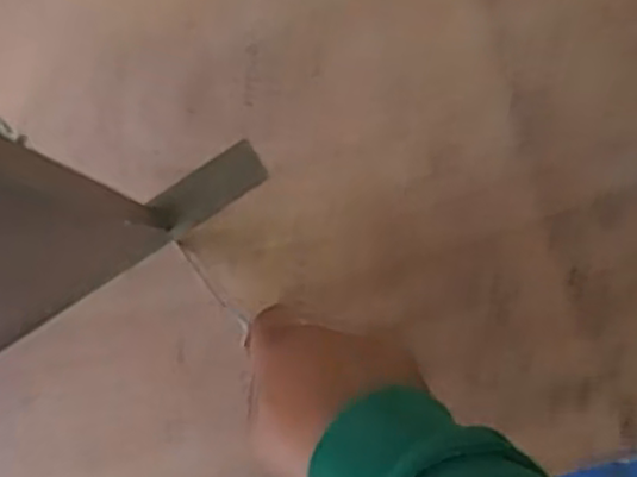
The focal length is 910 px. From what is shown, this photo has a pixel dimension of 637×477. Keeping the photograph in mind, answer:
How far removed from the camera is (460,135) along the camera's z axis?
22.74 inches

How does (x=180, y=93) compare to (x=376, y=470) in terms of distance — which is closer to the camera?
(x=376, y=470)

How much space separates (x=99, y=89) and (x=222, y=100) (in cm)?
7.7

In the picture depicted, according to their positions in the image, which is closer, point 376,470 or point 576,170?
point 376,470

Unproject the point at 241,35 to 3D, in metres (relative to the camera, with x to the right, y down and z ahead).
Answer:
(-0.047, -0.125, 0.578)

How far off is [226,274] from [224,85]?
11.7 cm

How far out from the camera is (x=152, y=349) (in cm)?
56.6

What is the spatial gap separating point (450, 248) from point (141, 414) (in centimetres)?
21.8

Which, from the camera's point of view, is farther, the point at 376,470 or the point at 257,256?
the point at 257,256

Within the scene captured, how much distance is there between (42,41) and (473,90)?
0.890 ft

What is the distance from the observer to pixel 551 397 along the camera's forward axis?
55.5 cm

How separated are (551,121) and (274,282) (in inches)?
8.00

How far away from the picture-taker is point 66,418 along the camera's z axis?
22.12 inches

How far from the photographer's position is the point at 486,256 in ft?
1.878

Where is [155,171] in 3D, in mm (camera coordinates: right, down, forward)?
(-101, -41, 578)

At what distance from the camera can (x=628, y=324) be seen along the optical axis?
0.567 m

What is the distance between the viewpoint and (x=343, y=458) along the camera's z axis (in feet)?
1.336

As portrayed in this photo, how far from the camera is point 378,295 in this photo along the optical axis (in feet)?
1.864

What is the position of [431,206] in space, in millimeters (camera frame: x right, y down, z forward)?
(71, -20, 574)

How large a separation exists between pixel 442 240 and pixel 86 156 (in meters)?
0.228

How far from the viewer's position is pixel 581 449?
0.556 meters
